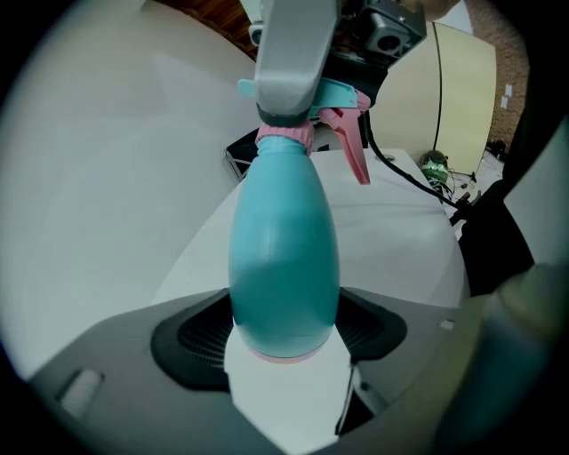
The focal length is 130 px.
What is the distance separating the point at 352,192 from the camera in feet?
0.94

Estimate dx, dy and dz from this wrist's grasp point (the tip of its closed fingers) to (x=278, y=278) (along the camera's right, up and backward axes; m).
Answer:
(-0.010, 0.030, 0.056)

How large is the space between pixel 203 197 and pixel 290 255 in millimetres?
1181

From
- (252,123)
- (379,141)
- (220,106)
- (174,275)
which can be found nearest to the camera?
(174,275)

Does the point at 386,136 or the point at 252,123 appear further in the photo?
the point at 252,123

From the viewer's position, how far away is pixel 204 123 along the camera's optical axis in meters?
0.90

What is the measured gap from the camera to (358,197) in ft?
0.89

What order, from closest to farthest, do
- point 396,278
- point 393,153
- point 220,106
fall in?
1. point 396,278
2. point 393,153
3. point 220,106

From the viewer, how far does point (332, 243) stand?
0.06 m

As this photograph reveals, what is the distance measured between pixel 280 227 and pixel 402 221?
0.26 metres

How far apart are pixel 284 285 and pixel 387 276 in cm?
18.2

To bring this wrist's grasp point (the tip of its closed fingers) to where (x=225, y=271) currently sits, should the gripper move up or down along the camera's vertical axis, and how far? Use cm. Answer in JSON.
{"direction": "down", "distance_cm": 4.2}

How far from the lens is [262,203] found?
5.8 cm

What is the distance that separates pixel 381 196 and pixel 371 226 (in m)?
0.09

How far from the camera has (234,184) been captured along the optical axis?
4.211 ft

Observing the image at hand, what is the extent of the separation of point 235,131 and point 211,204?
826mm

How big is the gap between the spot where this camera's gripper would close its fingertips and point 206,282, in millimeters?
218

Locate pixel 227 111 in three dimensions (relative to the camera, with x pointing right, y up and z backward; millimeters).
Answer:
(-575, 1136, -1065)

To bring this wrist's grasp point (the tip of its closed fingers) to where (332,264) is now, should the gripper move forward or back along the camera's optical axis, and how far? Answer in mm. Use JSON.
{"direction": "back", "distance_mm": 49}

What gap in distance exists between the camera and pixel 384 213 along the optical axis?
22.3 centimetres

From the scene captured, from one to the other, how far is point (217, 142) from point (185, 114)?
14.78 inches

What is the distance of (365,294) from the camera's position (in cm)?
6.0

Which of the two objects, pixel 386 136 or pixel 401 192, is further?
pixel 386 136

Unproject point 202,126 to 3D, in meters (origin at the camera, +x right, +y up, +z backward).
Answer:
(-0.690, 0.818, -0.883)

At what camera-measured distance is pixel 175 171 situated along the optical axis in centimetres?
77.3

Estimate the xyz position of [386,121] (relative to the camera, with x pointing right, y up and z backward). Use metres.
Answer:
(1.045, 1.043, -0.967)

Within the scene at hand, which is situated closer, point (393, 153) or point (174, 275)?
point (174, 275)
